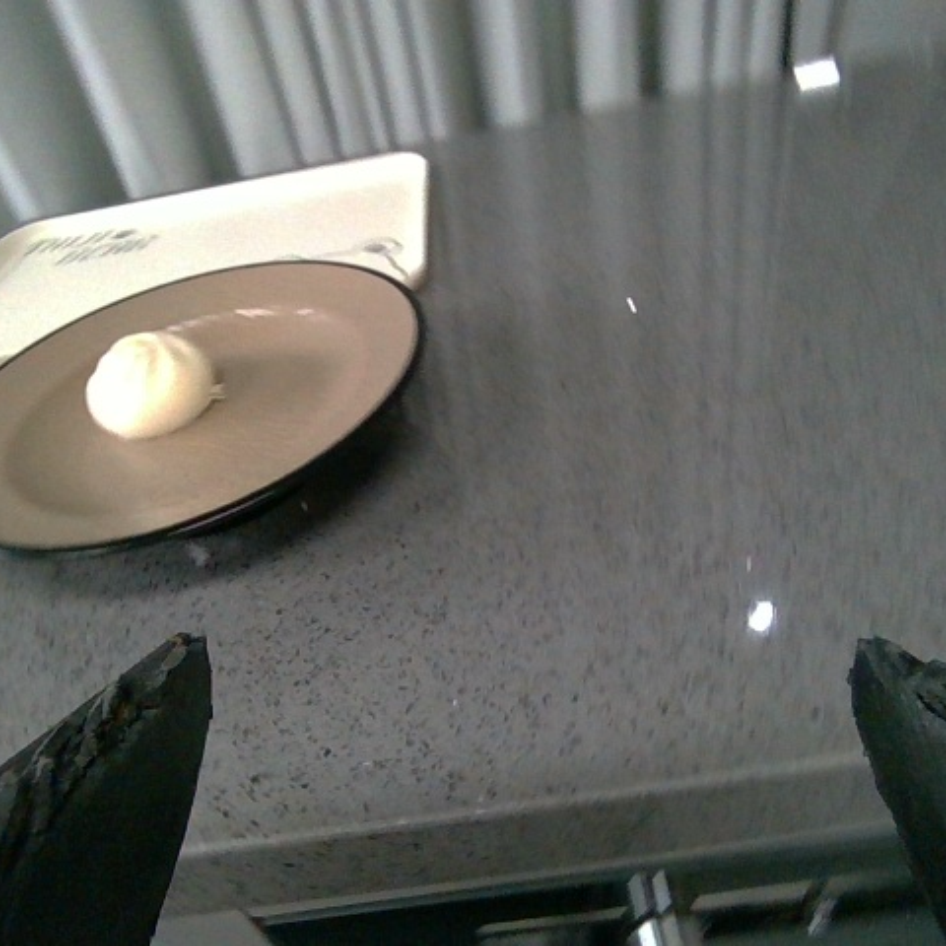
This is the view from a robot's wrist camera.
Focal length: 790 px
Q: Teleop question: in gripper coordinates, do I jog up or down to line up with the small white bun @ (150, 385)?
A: For pointing at the small white bun @ (150, 385), the required vertical shift in the gripper's frame is down.
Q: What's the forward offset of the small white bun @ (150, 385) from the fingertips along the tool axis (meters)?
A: Looks like 0.246 meters.
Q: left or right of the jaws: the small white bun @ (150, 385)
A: Left.
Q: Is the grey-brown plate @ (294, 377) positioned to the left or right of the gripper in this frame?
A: Left.
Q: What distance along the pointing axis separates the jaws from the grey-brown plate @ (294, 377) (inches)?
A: About 11.1 inches, forward only.
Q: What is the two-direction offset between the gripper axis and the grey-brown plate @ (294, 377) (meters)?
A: It's 0.085 meters to the left and 0.077 meters down.
